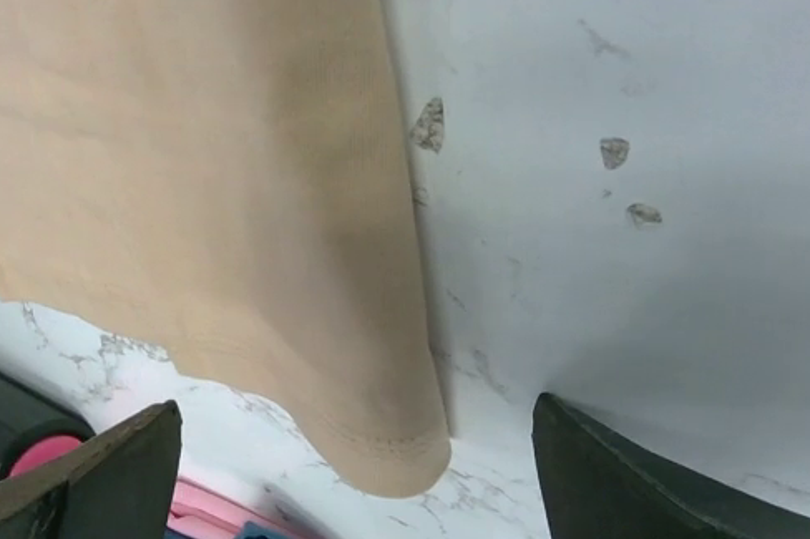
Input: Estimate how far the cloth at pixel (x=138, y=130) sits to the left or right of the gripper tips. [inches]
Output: The sideways correction needed to align the end effector with the cloth at pixel (x=138, y=130) is 2.3 inches left.
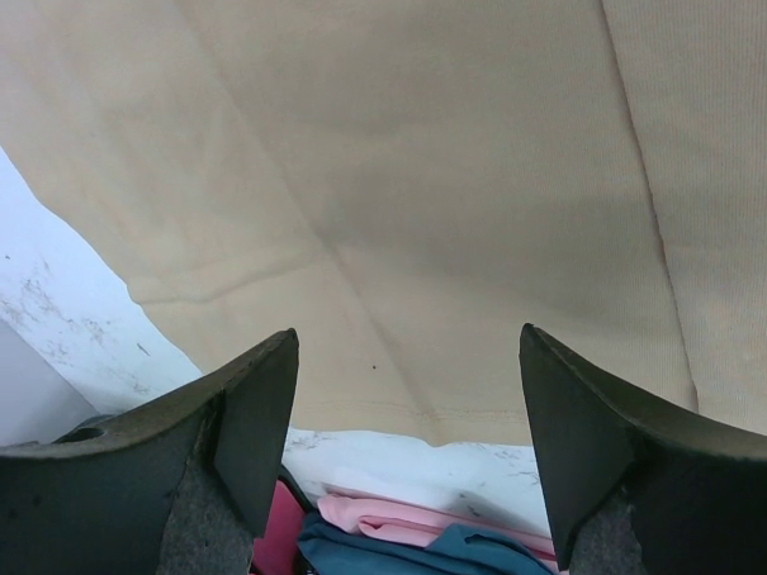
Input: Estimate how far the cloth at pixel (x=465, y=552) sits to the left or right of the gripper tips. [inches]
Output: The sideways correction needed to align the end effector with the cloth at pixel (x=465, y=552) is 1.2 inches right.
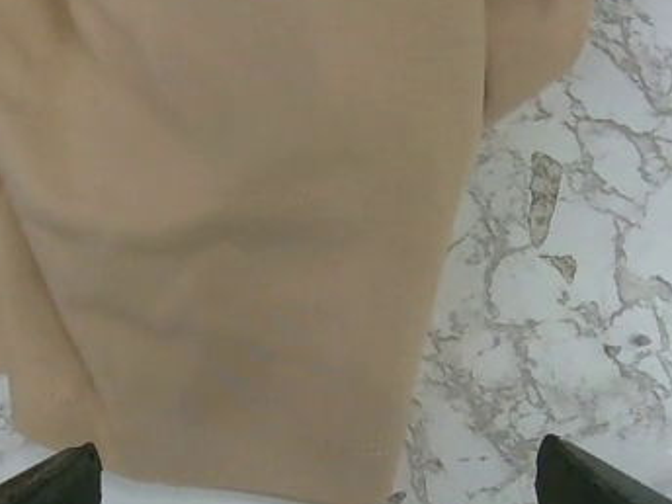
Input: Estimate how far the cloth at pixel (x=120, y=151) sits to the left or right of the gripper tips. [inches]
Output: The sideways correction needed to align the end effector with the cloth at pixel (x=120, y=151) is 2.4 inches left.
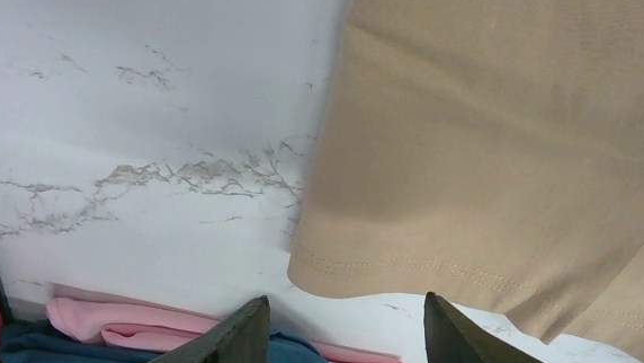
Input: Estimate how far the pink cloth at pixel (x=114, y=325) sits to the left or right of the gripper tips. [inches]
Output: The sideways correction needed to align the end effector with the pink cloth at pixel (x=114, y=325) is 5.3 inches left.
